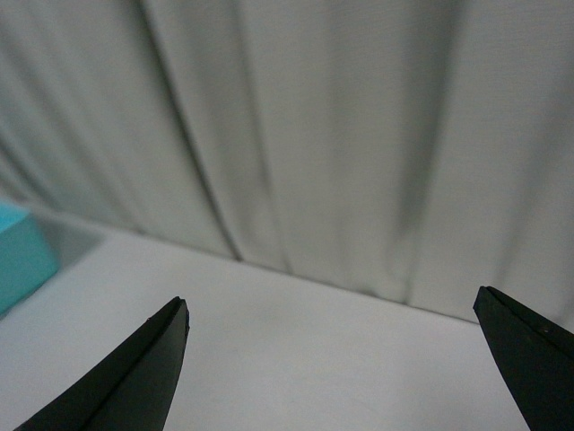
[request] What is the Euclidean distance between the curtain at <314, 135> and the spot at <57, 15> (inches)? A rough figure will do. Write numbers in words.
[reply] Ten inches
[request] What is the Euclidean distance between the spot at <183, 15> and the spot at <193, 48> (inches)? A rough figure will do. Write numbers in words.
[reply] One inch
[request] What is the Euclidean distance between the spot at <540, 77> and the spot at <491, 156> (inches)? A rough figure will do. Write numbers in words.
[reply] Two inches
